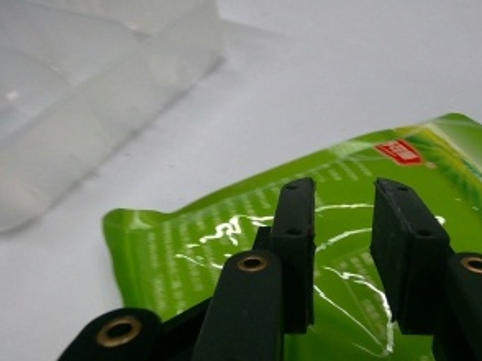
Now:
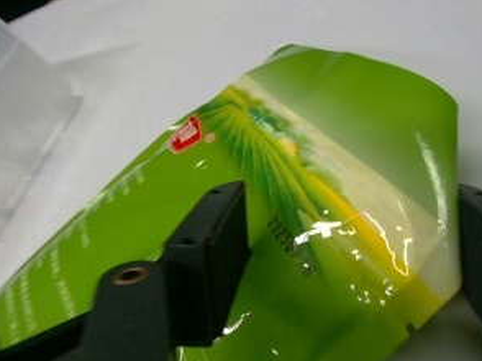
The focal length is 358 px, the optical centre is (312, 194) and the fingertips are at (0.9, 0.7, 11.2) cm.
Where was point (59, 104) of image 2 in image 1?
[212, 57]
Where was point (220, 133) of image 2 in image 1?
[439, 166]
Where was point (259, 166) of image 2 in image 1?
out of view
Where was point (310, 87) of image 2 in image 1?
out of view
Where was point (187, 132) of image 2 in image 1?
[405, 153]
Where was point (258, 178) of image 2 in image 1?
out of view
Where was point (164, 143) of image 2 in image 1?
[383, 149]
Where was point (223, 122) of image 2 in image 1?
[440, 159]
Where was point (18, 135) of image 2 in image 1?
[176, 72]
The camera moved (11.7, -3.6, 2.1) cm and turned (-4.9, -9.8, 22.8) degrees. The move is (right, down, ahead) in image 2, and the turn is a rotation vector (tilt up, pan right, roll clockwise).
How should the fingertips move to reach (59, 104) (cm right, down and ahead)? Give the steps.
Same point in image 1: (212, 57)
Lens distortion: small
Corrected for the turn = (212, 57) rotated by (4.9, 9.8, -22.8) degrees = (222, 66)
Disparity in x = 222 - 59 = 163 px
Pixels from centre = 222 - 312 = -90 px
Depth = (focal length * move right - pixels from centre * move ahead) / disparity = (358 * 11.7 - (-90) * 2.1) / 163 = (4188.6 - (-189)) / 163 = 4377.6 / 163 = 26.9 cm
Right of the camera ≈ -19.2 cm
Down from the camera ≈ -6.9 cm
From the fingertips = (right, down, depth) - fingertips = (-19.2, -6.9, 26.9) - (0.9, 0.7, 11.2) = (-20.1, -7.6, 15.7) cm
Between the fingers? no
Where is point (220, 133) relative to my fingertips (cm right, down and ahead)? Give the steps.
Same point in image 1: (439, 166)
Lens distortion: small
Corrected for the turn = (439, 166) rotated by (4.9, 9.8, -22.8) degrees = (484, 68)
Disparity in x = 484 - 220 = 264 px
Pixels from centre = 484 - 312 = 172 px
Depth = (focal length * move right - pixels from centre * move ahead) / disparity = (358 * 11.7 - 172 * 2.1) / 264 = (4188.6 - 361.2) / 264 = 3827.4 / 264 = 14.5 cm
Right of the camera = (x - centre x) * depth / focal length = (220 - 312) * 14.5 / 358 = -3.7 cm
Down from the camera = (y - centre y) * depth / focal length = (133 - 194) * 14.5 / 358 = -2.5 cm
From the fingertips = (right, down, depth) - fingertips = (-3.7, -2.5, 14.5) - (0.9, 0.7, 11.2) = (-4.6, -3.2, 3.3) cm
Between the fingers? no
